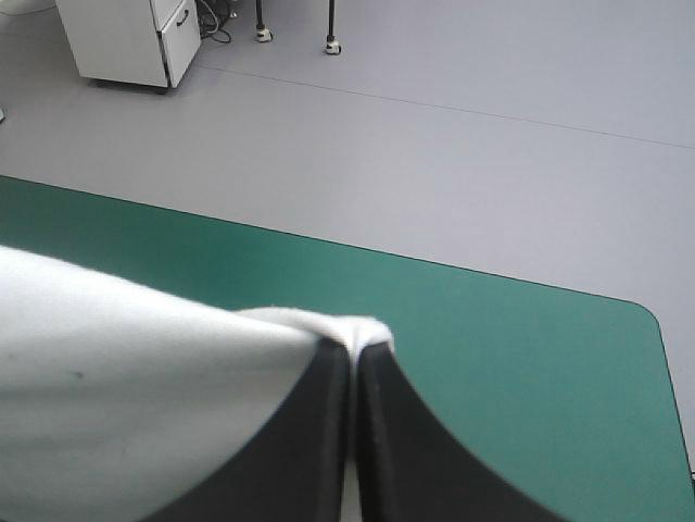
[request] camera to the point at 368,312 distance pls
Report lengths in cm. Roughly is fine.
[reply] 68 centimetres from the camera.
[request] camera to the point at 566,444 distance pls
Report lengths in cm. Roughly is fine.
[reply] 58 centimetres from the camera.
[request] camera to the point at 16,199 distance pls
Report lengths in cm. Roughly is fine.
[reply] 78 centimetres from the camera.
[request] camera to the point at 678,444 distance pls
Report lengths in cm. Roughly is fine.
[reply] 59 centimetres from the camera.
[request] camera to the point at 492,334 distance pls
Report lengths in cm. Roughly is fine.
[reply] 67 centimetres from the camera.
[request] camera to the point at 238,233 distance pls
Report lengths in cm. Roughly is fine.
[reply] 76 centimetres from the camera.
